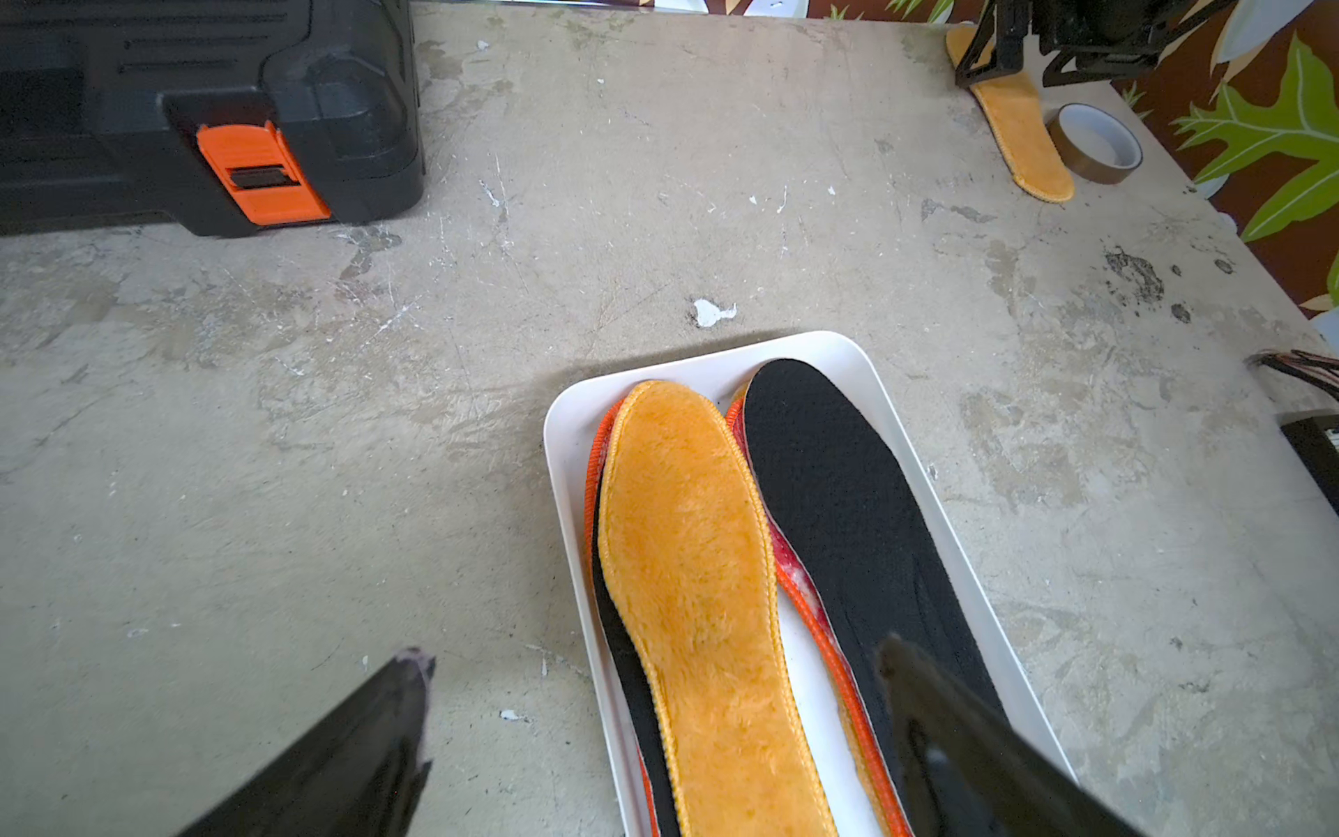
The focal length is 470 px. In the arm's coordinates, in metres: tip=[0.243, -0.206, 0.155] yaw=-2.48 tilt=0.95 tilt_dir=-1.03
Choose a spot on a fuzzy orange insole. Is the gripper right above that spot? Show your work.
Fuzzy orange insole: pixel (685, 538)
Going straight down, the gripper lands at: (621, 670)
Error right in the image ~ 0.028 m
Error up in the image ~ 0.051 m
Image right, in the arm's axes = (cos(yaw), sin(yaw)) = (cos(-2.48), sin(-2.48)) = (-0.789, -0.614)
Image up, in the arm's axes = (-sin(yaw), cos(yaw)) = (0.614, -0.789)
Move = error right * image right + error up * image up = 0.028 * (-0.789, -0.614) + 0.051 * (0.614, -0.789) = (0.009, -0.057) m
Goal = tip + move = (0.243, -0.206) + (0.009, -0.057) = (0.252, -0.263) m
Distance to move = sqrt(0.009**2 + (-0.057)**2) = 0.058 m
Lined up (within 0.02 m)? 0.058 >= 0.02, so no
